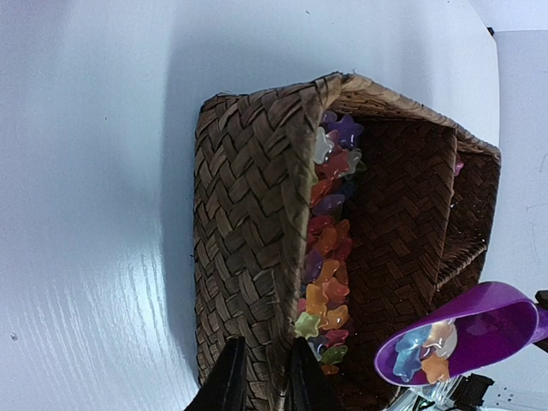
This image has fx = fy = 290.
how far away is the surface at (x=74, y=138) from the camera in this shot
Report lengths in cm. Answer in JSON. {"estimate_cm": 10.2}
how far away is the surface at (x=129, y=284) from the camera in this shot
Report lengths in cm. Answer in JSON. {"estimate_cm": 12.7}
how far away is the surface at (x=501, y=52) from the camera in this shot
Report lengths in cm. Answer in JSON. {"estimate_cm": 46.2}
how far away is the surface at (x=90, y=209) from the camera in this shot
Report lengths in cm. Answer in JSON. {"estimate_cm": 11.1}
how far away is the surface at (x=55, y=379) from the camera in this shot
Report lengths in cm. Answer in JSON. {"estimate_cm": 10.5}
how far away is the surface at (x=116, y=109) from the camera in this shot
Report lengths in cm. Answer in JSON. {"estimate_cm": 11.1}
